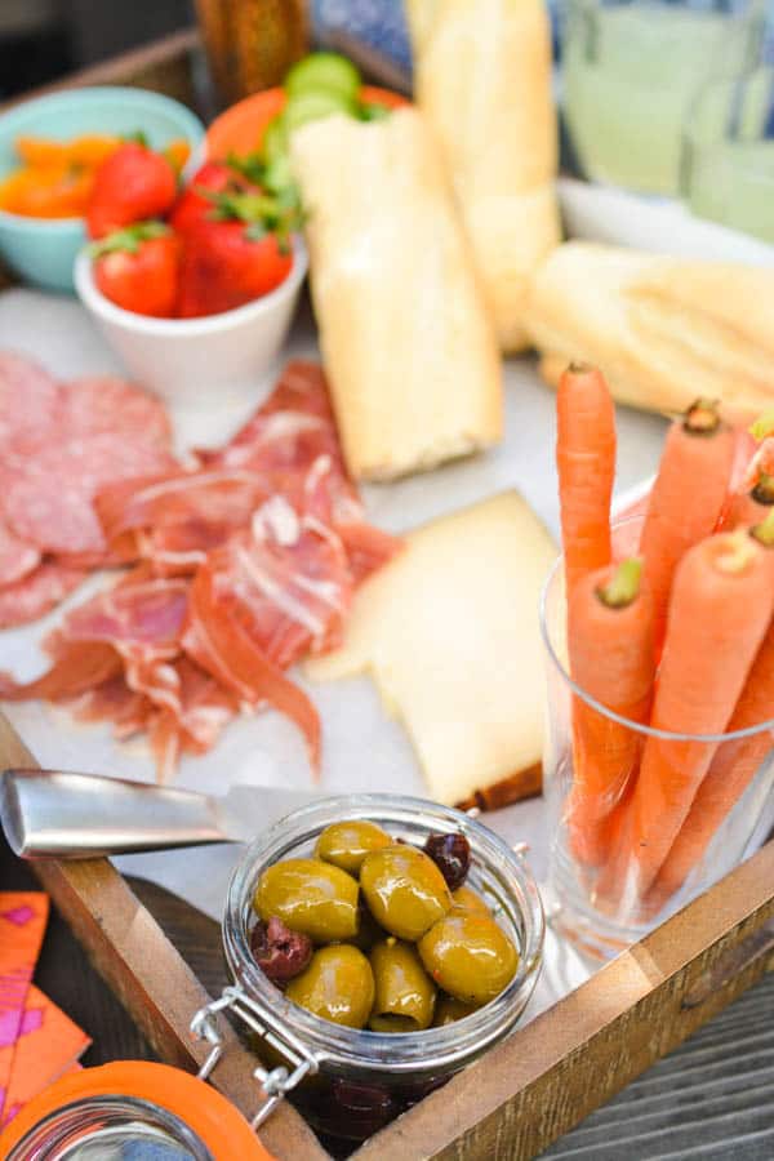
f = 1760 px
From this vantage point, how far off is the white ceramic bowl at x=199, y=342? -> 0.737 m
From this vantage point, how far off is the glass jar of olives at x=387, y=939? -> 0.496 m
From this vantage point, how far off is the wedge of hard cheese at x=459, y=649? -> 0.652 m
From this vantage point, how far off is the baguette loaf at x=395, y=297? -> 0.730 m
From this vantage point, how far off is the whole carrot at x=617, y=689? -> 0.481 m
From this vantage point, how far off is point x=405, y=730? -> 0.638 m
